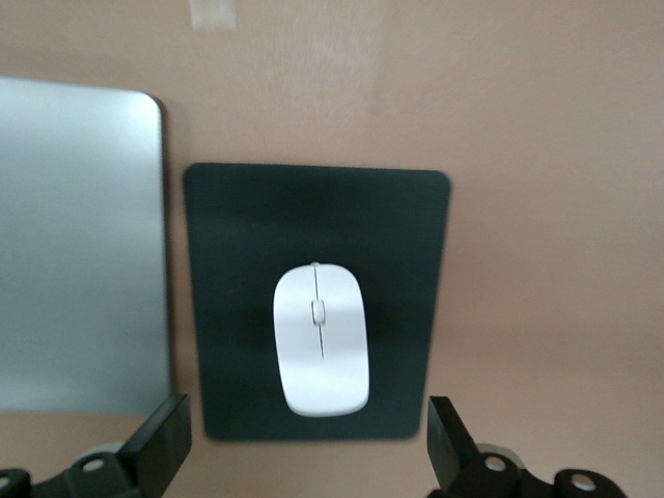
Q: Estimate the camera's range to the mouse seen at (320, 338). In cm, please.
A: I'd say 24.6 centimeters.
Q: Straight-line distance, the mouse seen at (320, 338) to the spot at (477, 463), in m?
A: I'd say 0.149 meters.
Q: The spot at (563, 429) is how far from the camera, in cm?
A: About 31.7 centimeters from the camera.
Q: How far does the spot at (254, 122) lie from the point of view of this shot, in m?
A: Roughly 0.230 meters from the viewpoint.
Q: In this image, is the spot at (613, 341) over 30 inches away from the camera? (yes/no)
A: no
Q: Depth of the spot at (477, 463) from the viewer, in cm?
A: Roughly 10.5 centimeters from the viewpoint.
